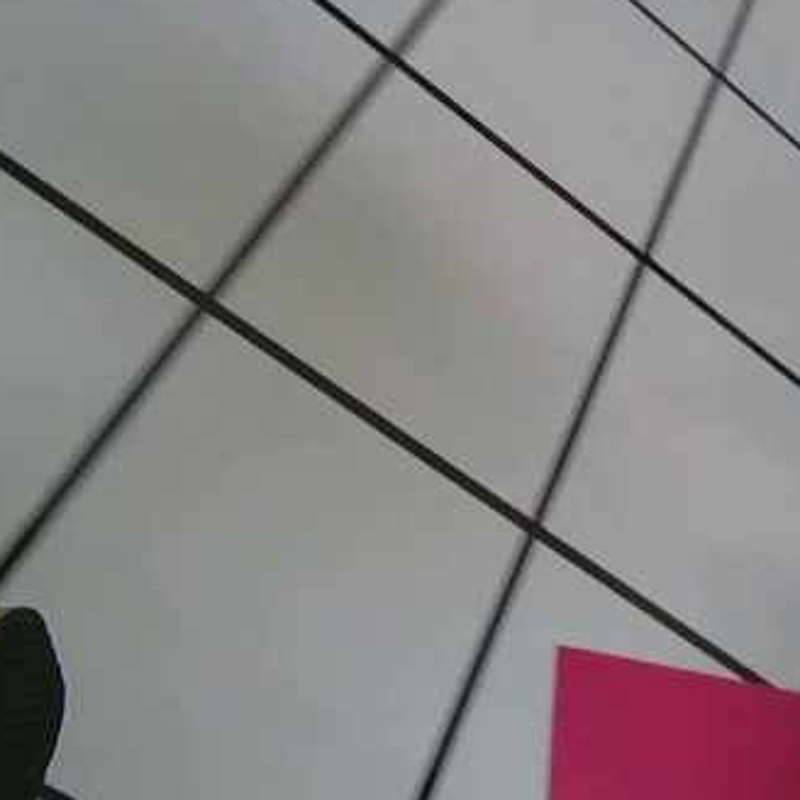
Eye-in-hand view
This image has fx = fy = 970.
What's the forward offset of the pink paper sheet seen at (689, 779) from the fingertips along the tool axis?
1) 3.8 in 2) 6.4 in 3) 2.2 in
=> 1
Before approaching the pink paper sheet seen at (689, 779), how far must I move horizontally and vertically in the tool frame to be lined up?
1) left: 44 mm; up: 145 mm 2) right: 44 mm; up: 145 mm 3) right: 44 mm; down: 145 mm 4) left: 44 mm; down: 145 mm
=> 3
